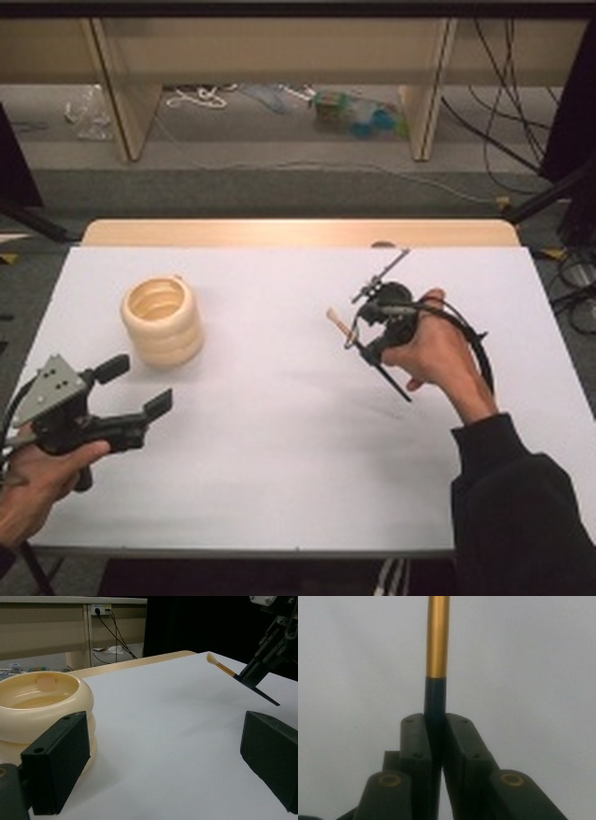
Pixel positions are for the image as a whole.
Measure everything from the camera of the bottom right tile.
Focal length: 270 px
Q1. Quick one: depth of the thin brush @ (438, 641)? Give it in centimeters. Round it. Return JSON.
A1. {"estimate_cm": 8}

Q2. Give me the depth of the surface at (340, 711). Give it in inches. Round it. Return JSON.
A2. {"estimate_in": 7}

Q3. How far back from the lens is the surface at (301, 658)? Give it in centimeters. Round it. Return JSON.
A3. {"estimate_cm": 17}

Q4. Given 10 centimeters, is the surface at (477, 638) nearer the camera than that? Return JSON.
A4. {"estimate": false}

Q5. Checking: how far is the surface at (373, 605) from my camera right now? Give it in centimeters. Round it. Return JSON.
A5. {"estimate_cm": 18}

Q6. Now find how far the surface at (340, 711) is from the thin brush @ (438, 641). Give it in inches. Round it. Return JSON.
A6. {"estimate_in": 4}

